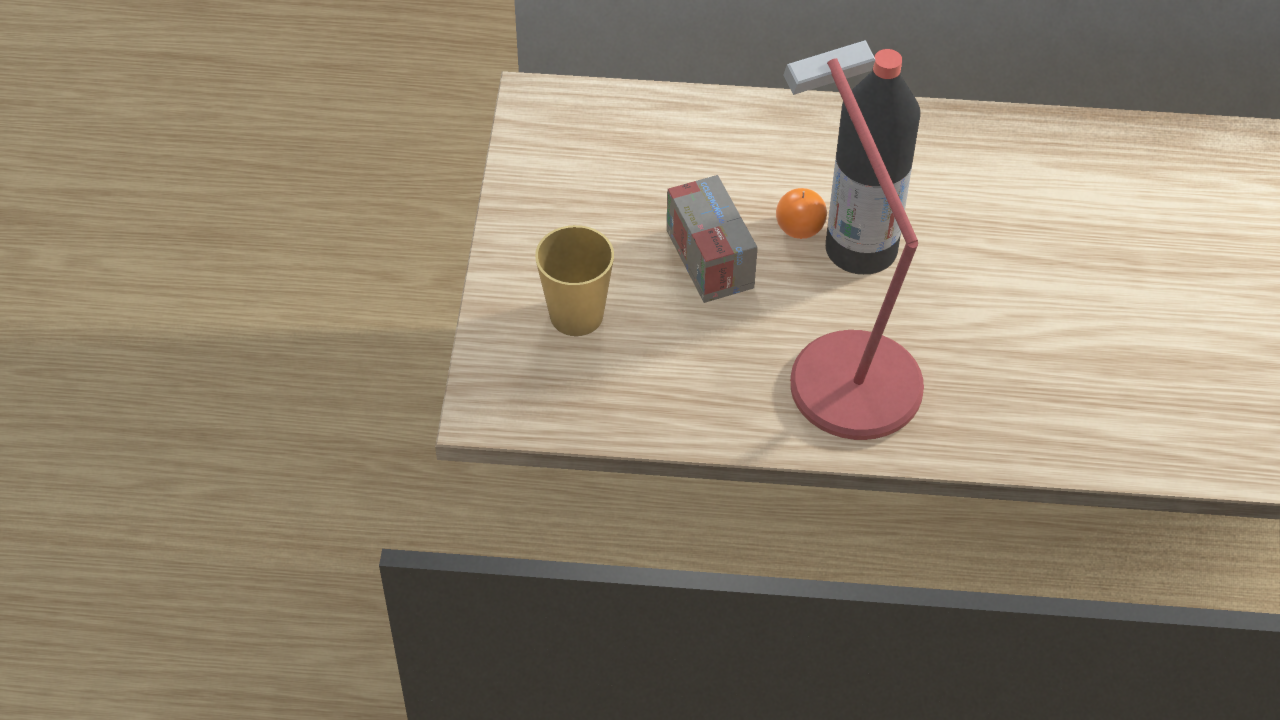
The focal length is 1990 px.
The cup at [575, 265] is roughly 0.08 meters across.
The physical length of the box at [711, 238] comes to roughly 0.14 meters.
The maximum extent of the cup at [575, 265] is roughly 0.13 meters.
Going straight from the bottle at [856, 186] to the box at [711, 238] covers 0.18 meters.
